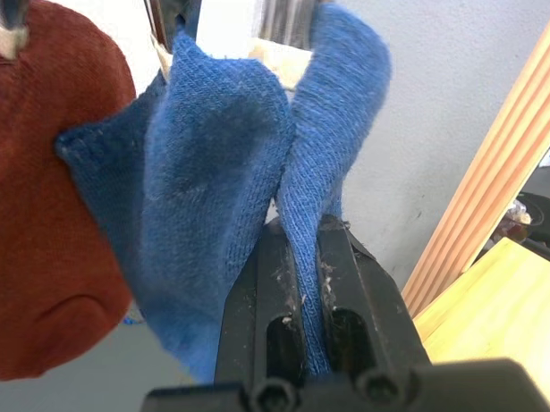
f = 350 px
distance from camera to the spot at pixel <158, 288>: 11.7cm
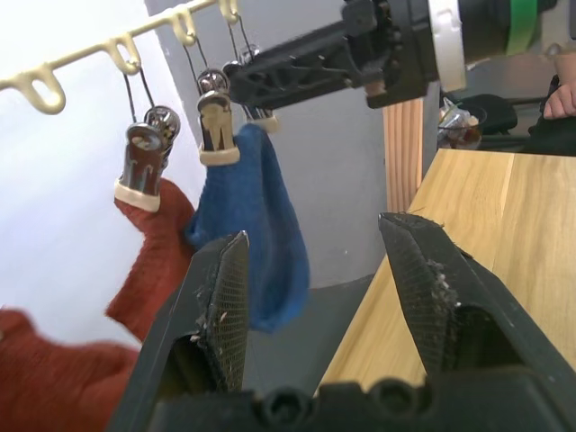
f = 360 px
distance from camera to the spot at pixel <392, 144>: 54.2cm
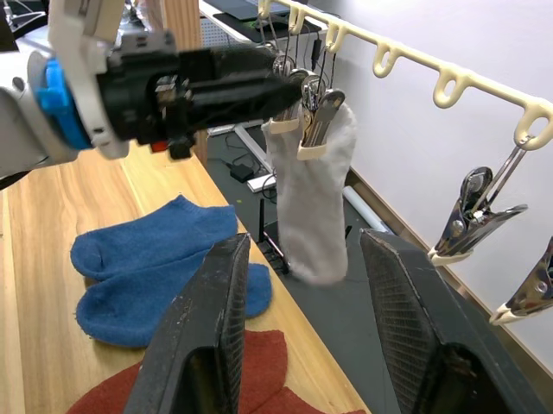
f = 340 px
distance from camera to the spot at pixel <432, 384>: 6.2cm
